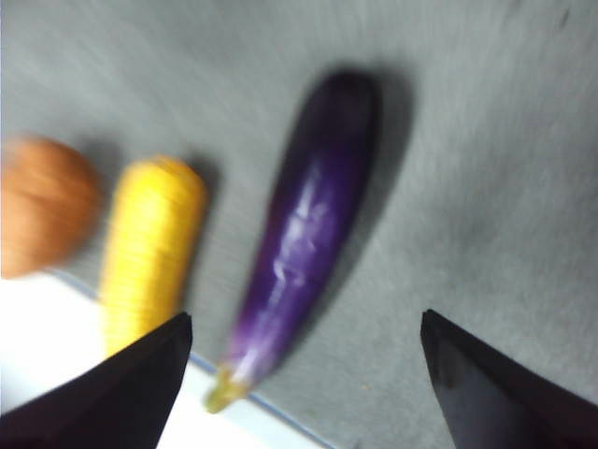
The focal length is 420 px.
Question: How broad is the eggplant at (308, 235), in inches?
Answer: 1.6

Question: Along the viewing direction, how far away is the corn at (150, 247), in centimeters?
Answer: 23.9

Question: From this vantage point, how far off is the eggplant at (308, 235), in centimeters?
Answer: 20.7

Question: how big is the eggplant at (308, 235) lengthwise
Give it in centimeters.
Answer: 17.9

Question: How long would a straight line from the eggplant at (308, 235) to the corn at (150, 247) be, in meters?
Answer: 0.095

